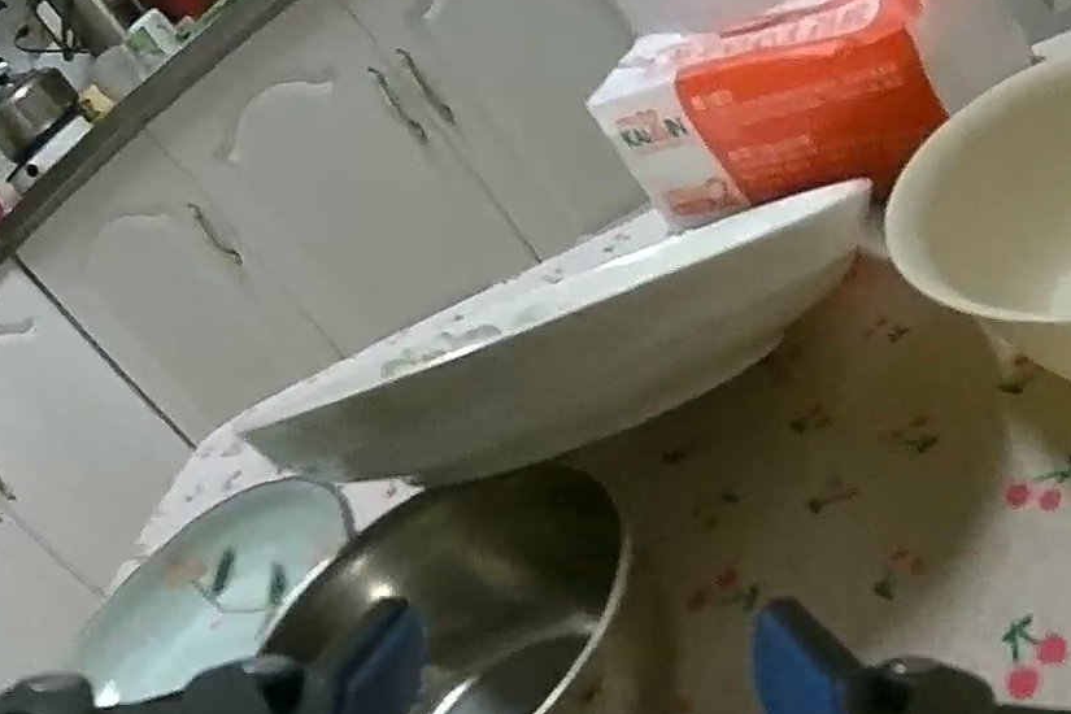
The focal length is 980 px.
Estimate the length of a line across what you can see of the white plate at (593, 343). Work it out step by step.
Physical size ≈ 13.3 cm
Edge pixels: (320, 474), (864, 212)
Size in the image = sqrt((864 - 320)^2 + (474 - 212)^2) = 604 px
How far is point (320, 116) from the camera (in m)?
1.254
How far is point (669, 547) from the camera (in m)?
0.226
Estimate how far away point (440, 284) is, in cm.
139.9
